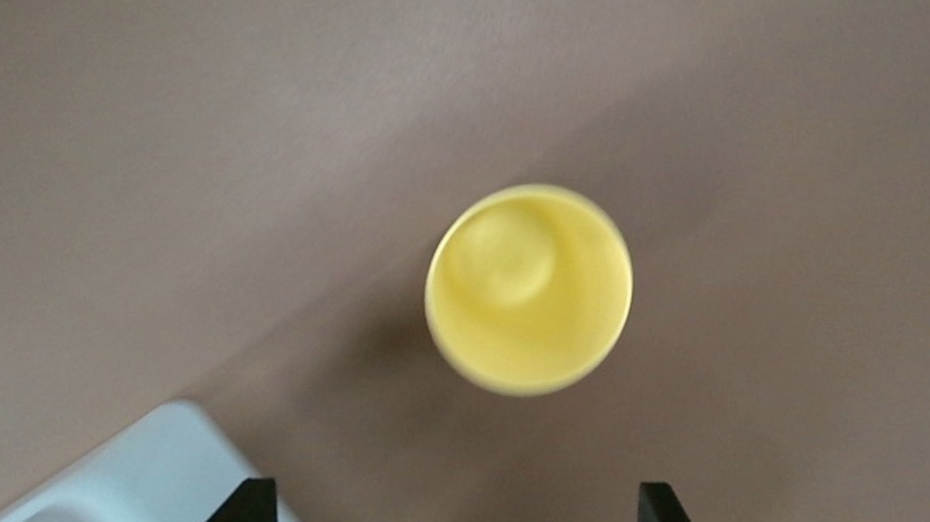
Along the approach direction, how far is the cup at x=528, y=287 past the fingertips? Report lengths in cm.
14.7 centimeters forward.
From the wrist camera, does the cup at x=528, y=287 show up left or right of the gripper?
That's right.
